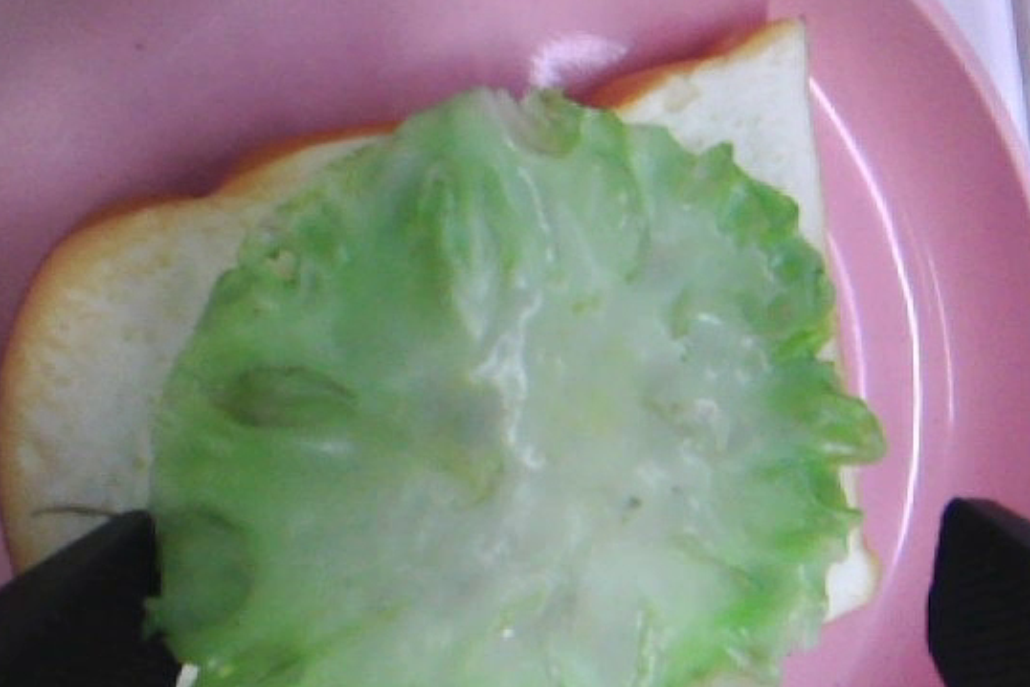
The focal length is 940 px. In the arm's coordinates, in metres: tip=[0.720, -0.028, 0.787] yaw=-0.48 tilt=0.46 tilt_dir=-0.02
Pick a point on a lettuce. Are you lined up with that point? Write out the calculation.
Lettuce: pixel (508, 431)
Spot straight below the gripper: (505, 523)
Gap right in the image ≈ 0.001 m
Gap up in the image ≈ 0.014 m
Image right, in the arm's axes = (cos(yaw), sin(yaw)) = (cos(-0.48), sin(-0.48)) = (0.887, -0.462)
Image up, in the arm's axes = (-sin(yaw), cos(yaw)) = (0.462, 0.887)
Move = gap right × image right + gap up × image up = 0.001 × (0.887, -0.462) + 0.014 × (0.462, 0.887) = (0.007, 0.012) m
New position = tip + move = (0.720, -0.028) + (0.007, 0.012) = (0.727, -0.016) m
Length of the move = √(0.007² + 0.012²) = 0.014 m
Lined up (within 0.02 m)? 0.014 < 0.02, so yes
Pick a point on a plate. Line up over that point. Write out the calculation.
Plate: pixel (136, 44)
Spot straight below the gripper: (505, 523)
Gap right in the image ≈ -0.044 m
Gap up in the image ≈ 0.065 m
Image right, in the arm's axes = (cos(yaw), sin(yaw)) = (cos(-0.48), sin(-0.48)) = (0.887, -0.462)
Image up, in the arm's axes = (-sin(yaw), cos(yaw)) = (0.462, 0.887)
Move = gap right × image right + gap up × image up = -0.044 × (0.887, -0.462) + 0.065 × (0.462, 0.887) = (-0.009, 0.078) m
New position = tip + move = (0.720, -0.028) + (-0.009, 0.078) = (0.711, 0.050) m
Length of the move = √((-0.009)² + 0.078²) = 0.079 m
Already lined up (within 0.02 m)? 0.079 ≥ 0.02, so no
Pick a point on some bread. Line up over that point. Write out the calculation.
Bread: pixel (115, 299)
Spot straight below the gripper: (505, 523)
Gap right in the image ≈ -0.049 m
Gap up in the image ≈ 0.033 m
Image right, in the arm's axes = (cos(yaw), sin(yaw)) = (cos(-0.48), sin(-0.48)) = (0.887, -0.462)
Image up, in the arm's axes = (-sin(yaw), cos(yaw)) = (0.462, 0.887)
Move = gap right × image right + gap up × image up = -0.049 × (0.887, -0.462) + 0.033 × (0.462, 0.887) = (-0.028, 0.052) m
New position = tip + move = (0.720, -0.028) + (-0.028, 0.052) = (0.692, 0.024) m
Length of the move = √((-0.028)² + 0.052²) = 0.059 m
Already lined up (within 0.02 m)? 0.059 ≥ 0.02, so no
